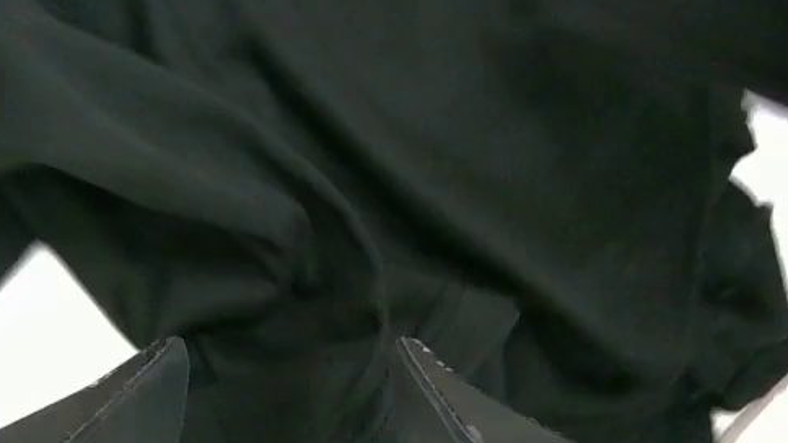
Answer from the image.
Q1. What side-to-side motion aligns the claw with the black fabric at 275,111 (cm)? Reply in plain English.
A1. For the black fabric at 275,111: 0.4 centimetres to the left.

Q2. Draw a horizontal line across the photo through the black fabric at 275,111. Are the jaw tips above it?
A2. No.

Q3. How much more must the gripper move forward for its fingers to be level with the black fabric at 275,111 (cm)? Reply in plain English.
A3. Still 7.7 centimetres.

